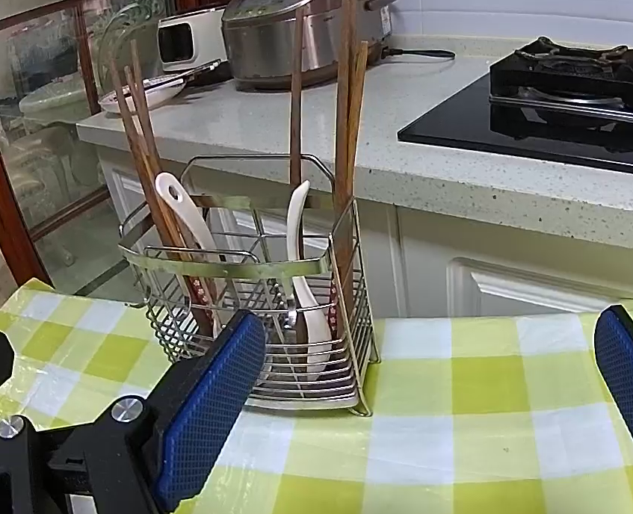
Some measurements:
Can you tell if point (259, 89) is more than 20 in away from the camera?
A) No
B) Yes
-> B) Yes
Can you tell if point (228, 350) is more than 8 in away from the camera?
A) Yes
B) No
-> B) No
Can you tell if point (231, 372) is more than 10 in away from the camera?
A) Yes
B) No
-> B) No
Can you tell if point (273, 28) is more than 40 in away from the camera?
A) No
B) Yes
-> A) No
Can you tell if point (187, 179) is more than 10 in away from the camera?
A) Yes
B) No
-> A) Yes
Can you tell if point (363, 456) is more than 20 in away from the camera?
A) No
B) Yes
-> A) No
